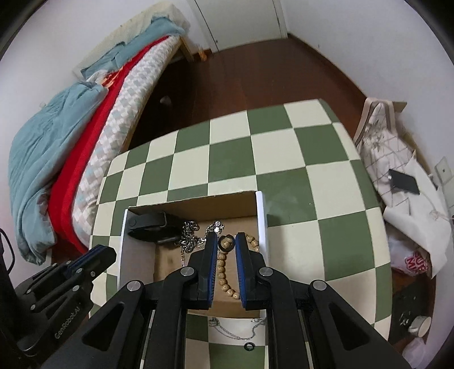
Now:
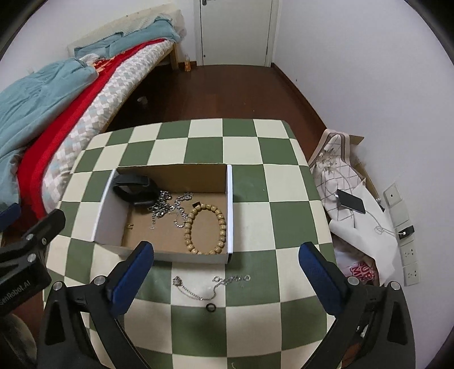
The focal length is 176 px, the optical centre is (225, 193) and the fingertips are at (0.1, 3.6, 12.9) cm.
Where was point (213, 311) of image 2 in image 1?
[252, 350]
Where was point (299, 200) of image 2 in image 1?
[354, 212]
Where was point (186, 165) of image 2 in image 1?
[207, 198]
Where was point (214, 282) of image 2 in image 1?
[253, 323]
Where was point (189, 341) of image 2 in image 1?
out of view
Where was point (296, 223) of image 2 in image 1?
[350, 244]
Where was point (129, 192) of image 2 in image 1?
[150, 230]
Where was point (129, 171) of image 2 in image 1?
[143, 210]
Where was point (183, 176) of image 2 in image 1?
[207, 207]
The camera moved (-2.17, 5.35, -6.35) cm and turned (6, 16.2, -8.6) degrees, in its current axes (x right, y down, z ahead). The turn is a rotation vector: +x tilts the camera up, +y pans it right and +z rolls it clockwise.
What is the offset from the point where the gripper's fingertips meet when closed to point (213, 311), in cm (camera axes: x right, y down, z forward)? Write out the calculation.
Same point in image 1: (252, 350)
Lens distortion: too large to triangulate
Depth ≈ 19.2 cm
Right of the camera ≈ -1.6 cm
Down from the camera ≈ 15.6 cm
From the fingertips = (right, down, depth) − fingertips = (-1.6, 15.6, 19.2) − (0.1, 3.6, 12.9) = (-1.7, 12.0, 6.3) cm
If I closed now, would that point be between the fingertips? no
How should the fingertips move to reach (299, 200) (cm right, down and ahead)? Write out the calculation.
Same point in image 1: (354, 212)
Lens distortion: too large to triangulate
Depth ≈ 28.0 cm
Right of the camera ≈ 12.6 cm
Down from the camera ≈ 1.3 cm
From the fingertips = (right, down, depth) − fingertips = (12.6, 1.3, 28.0) − (0.1, 3.6, 12.9) = (12.5, -2.3, 15.1) cm
If I closed now, would that point be between the fingertips? no
